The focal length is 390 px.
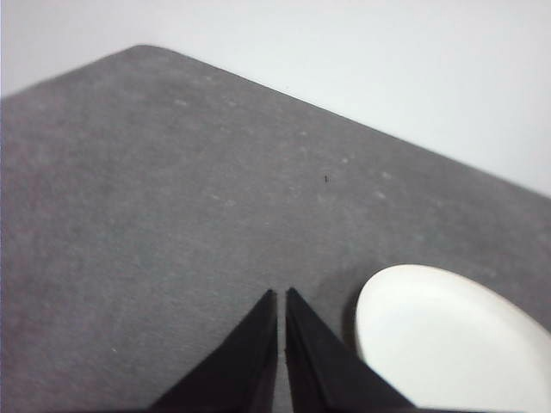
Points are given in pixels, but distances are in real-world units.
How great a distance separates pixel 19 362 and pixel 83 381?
3.3 centimetres

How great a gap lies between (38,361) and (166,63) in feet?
1.730

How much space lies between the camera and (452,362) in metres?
0.298

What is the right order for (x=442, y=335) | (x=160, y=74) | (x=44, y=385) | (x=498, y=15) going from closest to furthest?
(x=44, y=385) < (x=442, y=335) < (x=160, y=74) < (x=498, y=15)

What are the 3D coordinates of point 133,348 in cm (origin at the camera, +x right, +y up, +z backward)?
(-8.3, -8.0, -22.1)

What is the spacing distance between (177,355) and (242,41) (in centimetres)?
56.6

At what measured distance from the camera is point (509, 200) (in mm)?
664

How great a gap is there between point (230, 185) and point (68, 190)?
0.144 m

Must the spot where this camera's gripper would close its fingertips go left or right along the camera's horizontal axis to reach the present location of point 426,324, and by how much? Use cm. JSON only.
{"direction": "right", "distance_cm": 11.8}

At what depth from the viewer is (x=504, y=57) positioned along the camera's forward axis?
643mm

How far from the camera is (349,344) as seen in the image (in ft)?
0.932

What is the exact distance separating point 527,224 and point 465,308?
0.339 metres

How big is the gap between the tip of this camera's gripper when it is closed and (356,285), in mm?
229

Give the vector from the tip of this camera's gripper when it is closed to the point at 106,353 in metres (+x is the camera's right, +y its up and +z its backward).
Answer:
(-0.096, -0.050, -0.090)

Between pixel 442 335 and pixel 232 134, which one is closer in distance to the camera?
pixel 442 335

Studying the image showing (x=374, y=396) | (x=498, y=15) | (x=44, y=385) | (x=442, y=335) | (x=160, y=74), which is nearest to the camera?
(x=374, y=396)

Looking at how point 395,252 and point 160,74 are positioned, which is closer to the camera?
point 395,252

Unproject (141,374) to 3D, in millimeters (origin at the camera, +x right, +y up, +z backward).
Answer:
(-75, -90, -211)

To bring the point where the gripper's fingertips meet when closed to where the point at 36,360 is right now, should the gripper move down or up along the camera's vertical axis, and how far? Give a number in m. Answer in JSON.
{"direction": "down", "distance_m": 0.048}

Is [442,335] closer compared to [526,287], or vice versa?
[442,335]

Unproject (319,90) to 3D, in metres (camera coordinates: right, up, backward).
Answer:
(0.067, 0.206, -0.691)

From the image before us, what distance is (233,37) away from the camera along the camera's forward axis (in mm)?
657

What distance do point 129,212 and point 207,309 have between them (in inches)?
4.22

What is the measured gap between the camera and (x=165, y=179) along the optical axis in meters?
0.363

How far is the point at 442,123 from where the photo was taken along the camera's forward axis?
27.82 inches

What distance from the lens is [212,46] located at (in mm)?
665

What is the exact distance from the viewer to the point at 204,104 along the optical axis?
540 millimetres
